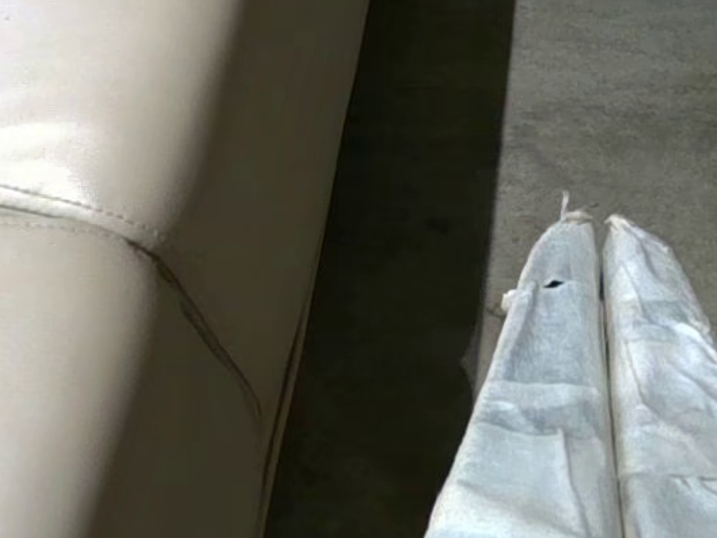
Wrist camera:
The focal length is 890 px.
- The point at (x=645, y=45): more than 160 cm from the lens or not? Reply YES or NO.
= NO
- If I'm looking through this camera, how far away is the point at (x=547, y=188)? Measure in cm. Number only.
= 85.7
- camera to the point at (x=516, y=166) distance pls
Measure in cm. Number only.
= 87.5
- Given the point at (x=671, y=175) and the point at (x=296, y=337), return the one farther from the camera.
= point at (x=671, y=175)
- please estimate depth for the point at (x=232, y=512)
Measure in cm. Number only.
= 48.7
- How far are the point at (x=671, y=175) and the point at (x=547, y=188) from each other? Measure in cm. Number only.
= 12.6
